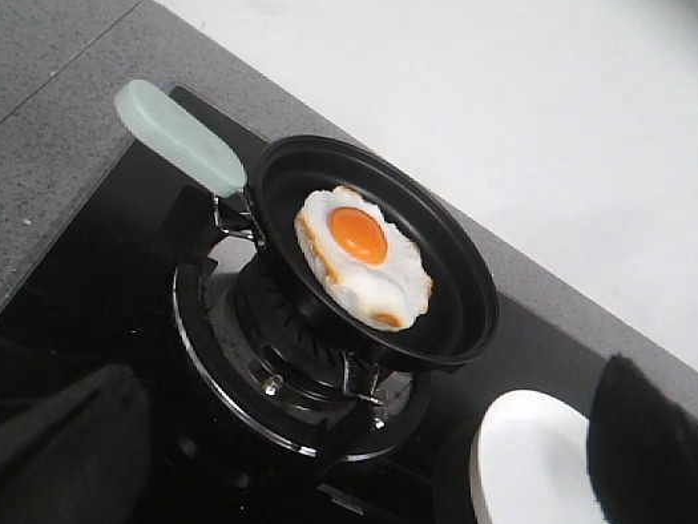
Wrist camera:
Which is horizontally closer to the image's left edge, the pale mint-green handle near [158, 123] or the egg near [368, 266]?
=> the pale mint-green handle
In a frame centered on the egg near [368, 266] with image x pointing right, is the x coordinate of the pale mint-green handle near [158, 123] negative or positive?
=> negative
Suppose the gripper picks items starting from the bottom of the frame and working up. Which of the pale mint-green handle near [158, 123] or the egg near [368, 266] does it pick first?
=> the egg
